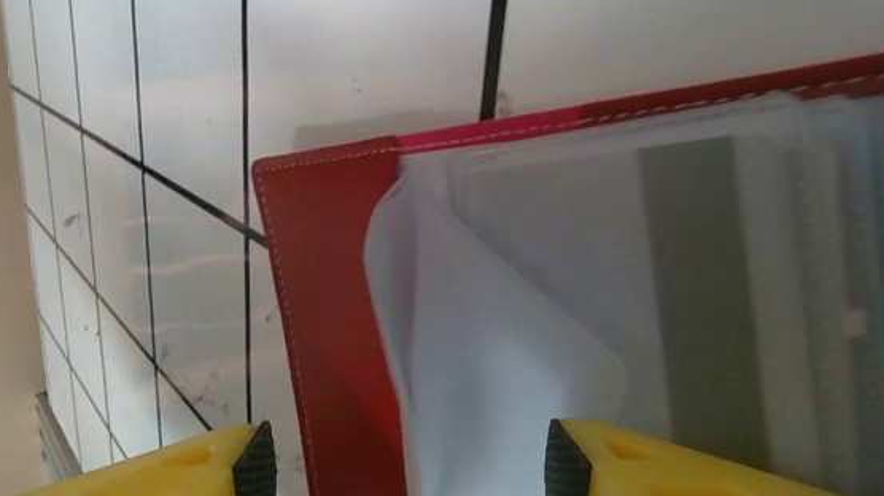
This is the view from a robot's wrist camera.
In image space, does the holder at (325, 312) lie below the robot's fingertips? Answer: Nope
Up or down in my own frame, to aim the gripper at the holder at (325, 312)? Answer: Down
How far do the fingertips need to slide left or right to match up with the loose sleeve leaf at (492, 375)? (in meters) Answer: 0.016 meters right
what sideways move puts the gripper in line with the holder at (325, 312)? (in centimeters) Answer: 2.0 centimeters left
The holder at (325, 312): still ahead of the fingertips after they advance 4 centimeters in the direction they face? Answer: Yep
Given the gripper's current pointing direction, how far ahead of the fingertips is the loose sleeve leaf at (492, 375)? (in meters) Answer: ~0.027 meters
